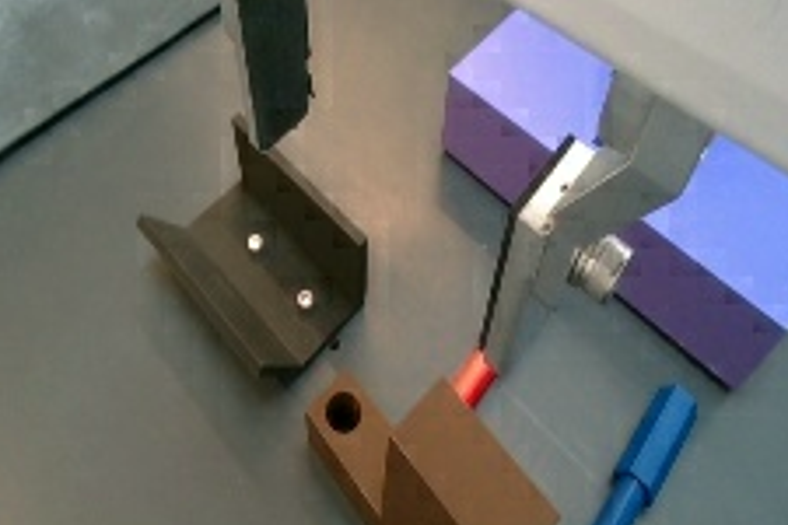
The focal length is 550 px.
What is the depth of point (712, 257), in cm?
30.5
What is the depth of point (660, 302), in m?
0.334
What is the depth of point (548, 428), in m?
0.321
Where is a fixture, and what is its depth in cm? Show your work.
Pixel: (257, 264)
Endpoints: (209, 208), (338, 332)
Apparent size = √((338 − 209)² + (332 − 208)²) = 179 px
Physical size ≈ 12.0 cm
Depth = focal length × physical size / apparent size = 550 × 12.0 / 179 = 36.9 cm
